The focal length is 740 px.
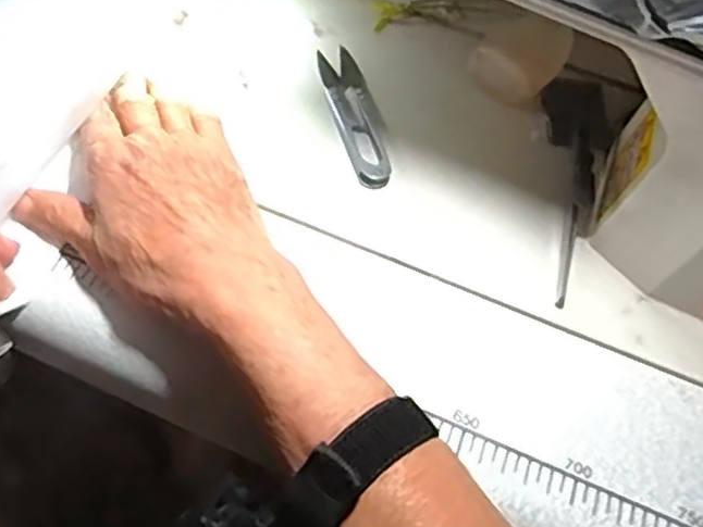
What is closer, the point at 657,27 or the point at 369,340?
the point at 657,27

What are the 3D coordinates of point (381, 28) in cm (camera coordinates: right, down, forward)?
(1.8, -14.3, 44.8)

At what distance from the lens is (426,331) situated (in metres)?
0.361

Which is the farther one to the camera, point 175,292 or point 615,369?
point 615,369

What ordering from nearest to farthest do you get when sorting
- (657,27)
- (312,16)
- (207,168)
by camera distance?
(657,27) → (207,168) → (312,16)

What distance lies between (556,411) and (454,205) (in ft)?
0.369

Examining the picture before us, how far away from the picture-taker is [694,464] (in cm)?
34.9

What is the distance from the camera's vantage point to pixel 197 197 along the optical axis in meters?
0.326

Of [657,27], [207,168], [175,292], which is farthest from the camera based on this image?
[207,168]

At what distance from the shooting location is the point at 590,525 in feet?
1.081

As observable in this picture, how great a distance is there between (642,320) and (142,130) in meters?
0.259

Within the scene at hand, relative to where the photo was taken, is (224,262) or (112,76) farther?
(112,76)

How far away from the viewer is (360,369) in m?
0.293

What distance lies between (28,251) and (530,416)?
0.241 meters

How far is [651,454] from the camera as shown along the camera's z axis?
348 millimetres

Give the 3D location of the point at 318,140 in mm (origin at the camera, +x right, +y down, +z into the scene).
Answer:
(-18, -66, 397)

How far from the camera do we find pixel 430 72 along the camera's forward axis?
435 millimetres

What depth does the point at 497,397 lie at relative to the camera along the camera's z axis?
1.143ft

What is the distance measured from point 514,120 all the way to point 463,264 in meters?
0.101

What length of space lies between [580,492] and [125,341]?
8.12 inches

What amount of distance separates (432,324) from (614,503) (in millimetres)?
105

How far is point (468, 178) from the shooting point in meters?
0.405

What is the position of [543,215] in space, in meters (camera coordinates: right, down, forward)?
(0.099, -0.026, 0.402)
